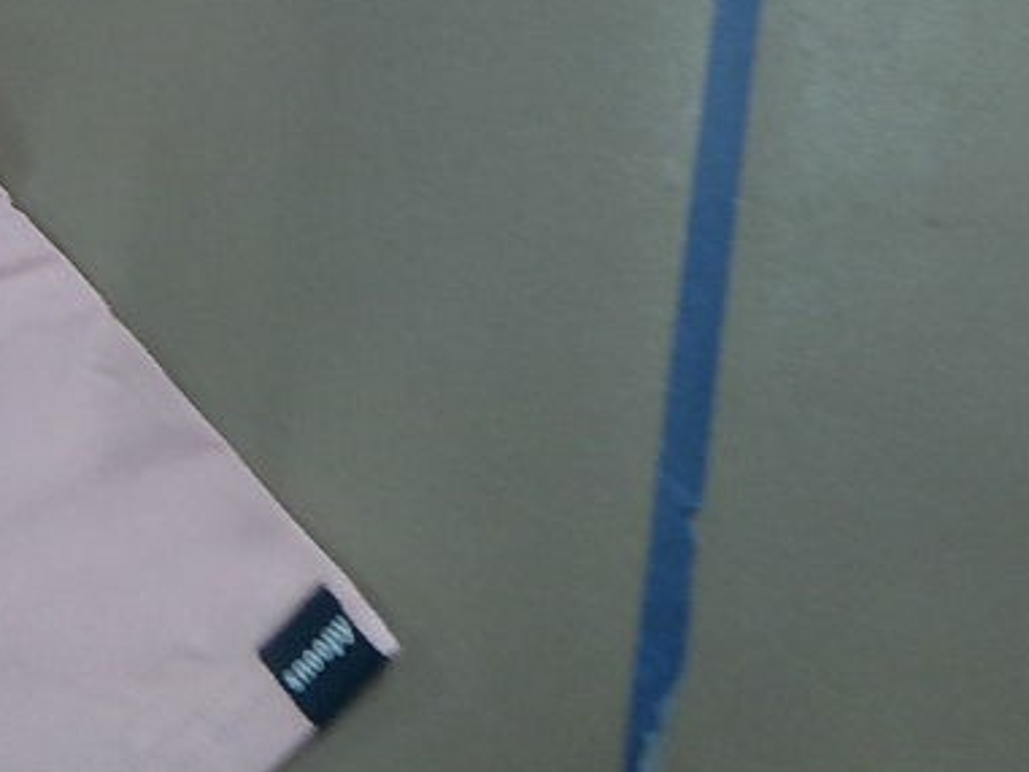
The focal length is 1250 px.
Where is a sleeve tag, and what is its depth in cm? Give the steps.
Pixel: (325, 657)
Edges: (290, 619), (355, 698)
Apparent size = sqrt((355 - 290)**2 + (698 - 619)**2) = 102 px
Physical size ~ 2.1 cm
Distance = focal length * physical size / apparent size = 1250 * 2.1 / 102 = 25.7 cm
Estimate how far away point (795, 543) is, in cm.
25.3
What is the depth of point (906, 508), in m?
0.252
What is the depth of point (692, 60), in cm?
28.1
